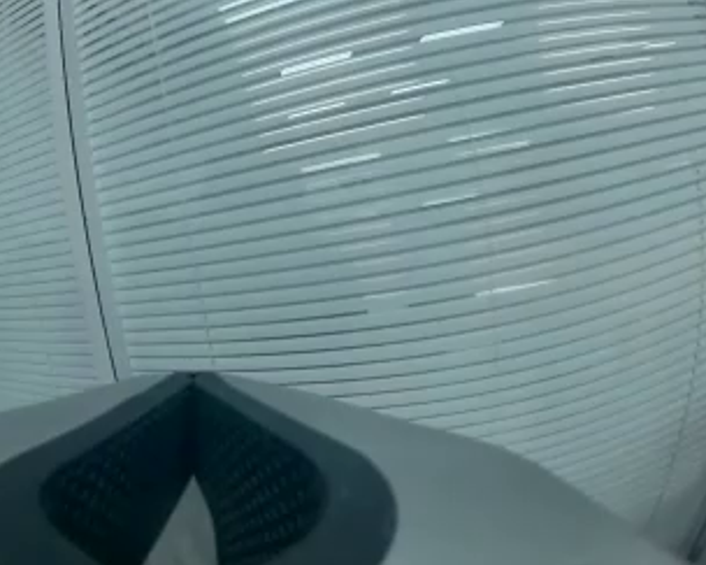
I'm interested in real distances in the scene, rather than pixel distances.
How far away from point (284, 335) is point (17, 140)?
592mm

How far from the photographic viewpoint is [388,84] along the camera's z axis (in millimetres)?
425

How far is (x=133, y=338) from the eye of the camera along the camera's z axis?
1.560ft

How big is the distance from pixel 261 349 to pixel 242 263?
0.122 meters

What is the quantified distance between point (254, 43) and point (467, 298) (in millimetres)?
437

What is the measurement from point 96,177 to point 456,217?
0.522m

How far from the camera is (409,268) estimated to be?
0.465 m

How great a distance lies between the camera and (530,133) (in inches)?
17.38

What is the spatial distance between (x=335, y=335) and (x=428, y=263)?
0.148 meters

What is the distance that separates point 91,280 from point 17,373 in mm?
308

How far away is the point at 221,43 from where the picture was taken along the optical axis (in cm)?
39.2

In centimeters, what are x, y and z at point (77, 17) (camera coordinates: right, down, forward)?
(-42.2, -44.2, 34.9)

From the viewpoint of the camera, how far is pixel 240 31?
39.0cm

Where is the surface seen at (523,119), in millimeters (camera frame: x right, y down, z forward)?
(231, -192, 439)

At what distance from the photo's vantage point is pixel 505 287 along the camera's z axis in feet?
1.546

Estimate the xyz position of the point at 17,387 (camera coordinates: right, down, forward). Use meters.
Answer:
(-0.636, 0.257, 0.492)

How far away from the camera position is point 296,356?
1.583 ft

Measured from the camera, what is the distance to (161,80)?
395mm
